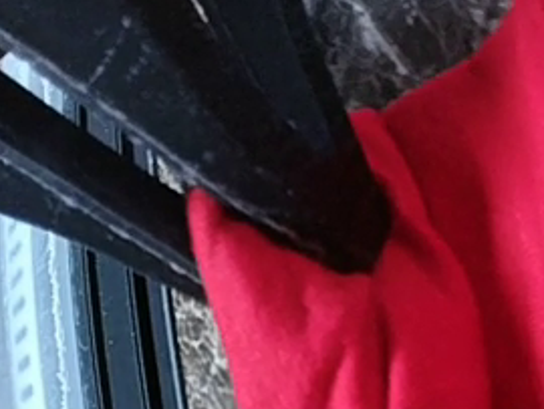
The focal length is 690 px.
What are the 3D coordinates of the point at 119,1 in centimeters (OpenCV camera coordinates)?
(-1.4, -1.9, 6.2)

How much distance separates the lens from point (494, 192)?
0.083 metres

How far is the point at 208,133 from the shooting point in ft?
0.236

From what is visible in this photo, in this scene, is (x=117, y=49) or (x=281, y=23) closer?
(x=117, y=49)

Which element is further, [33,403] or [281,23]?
[33,403]

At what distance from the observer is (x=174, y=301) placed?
0.521 ft

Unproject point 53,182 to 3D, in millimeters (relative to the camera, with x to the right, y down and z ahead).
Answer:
(-25, -3, 77)

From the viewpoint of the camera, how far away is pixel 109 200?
80mm

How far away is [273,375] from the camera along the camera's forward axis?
75 millimetres

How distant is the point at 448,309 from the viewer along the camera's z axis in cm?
8.1

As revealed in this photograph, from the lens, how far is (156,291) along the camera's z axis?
0.165 m

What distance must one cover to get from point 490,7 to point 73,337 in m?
0.159

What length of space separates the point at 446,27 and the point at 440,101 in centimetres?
1.6

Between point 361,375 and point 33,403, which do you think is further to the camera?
point 33,403

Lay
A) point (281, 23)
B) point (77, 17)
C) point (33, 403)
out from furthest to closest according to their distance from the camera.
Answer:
point (33, 403) → point (281, 23) → point (77, 17)

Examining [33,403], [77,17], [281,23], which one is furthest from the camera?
[33,403]

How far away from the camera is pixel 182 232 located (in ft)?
0.279

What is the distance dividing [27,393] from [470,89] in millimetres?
202

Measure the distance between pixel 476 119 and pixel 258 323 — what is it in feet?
0.129

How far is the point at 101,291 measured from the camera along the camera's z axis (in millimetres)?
191

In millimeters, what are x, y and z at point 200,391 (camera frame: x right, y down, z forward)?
(-16, 40, 146)

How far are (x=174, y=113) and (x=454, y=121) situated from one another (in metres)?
0.040
